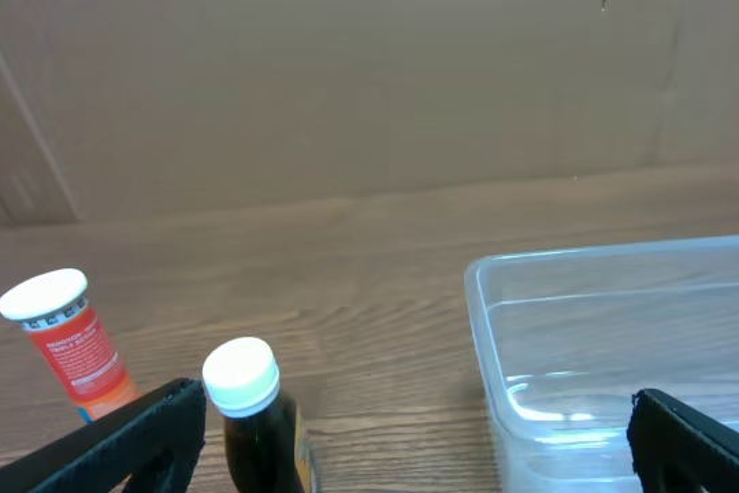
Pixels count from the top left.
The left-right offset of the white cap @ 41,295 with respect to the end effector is seventeen centimetres left.
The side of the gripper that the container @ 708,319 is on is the right.
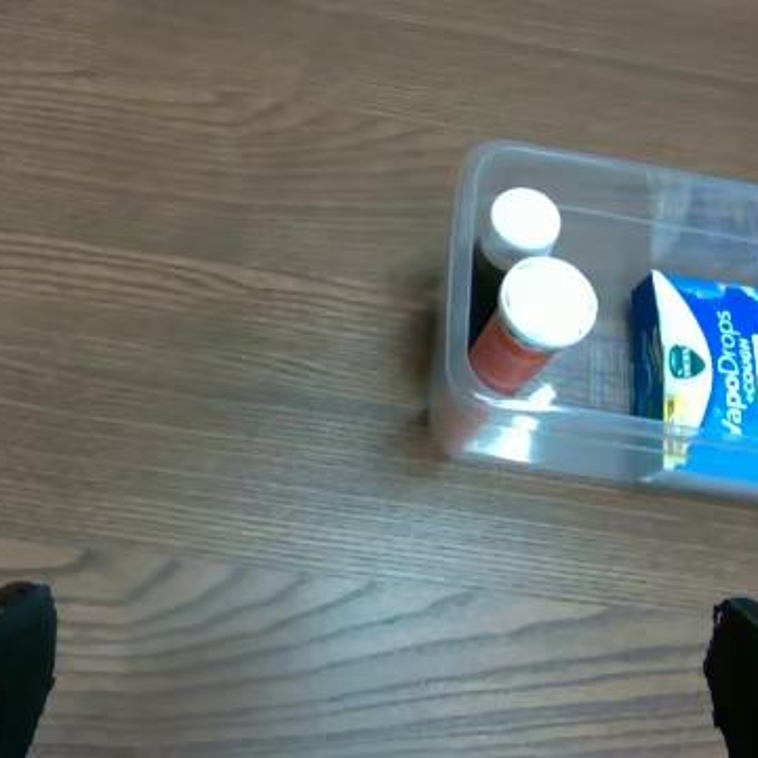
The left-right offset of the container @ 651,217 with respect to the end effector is fourteen centimetres right.
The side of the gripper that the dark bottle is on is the right.
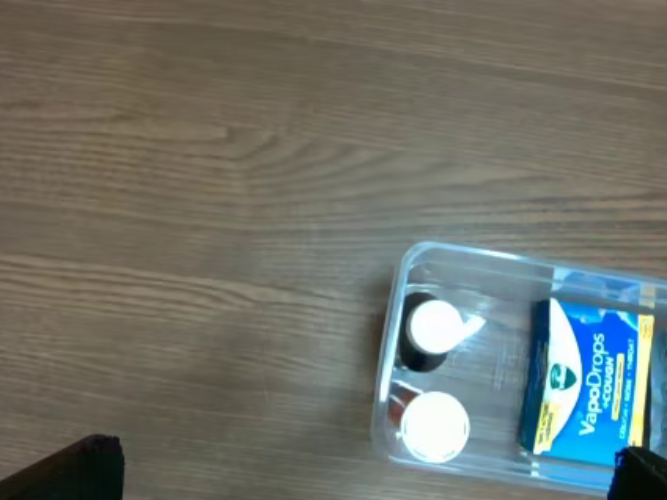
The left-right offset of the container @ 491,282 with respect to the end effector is nine centimetres right.
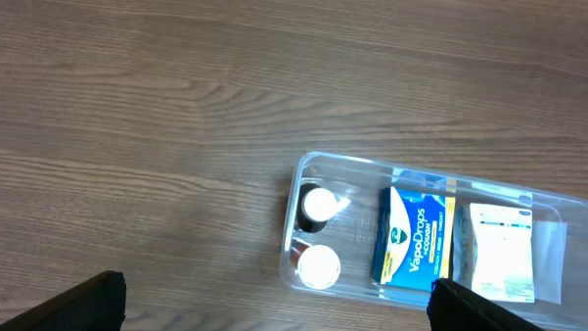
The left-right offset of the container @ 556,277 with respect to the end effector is thirty-one centimetres right.
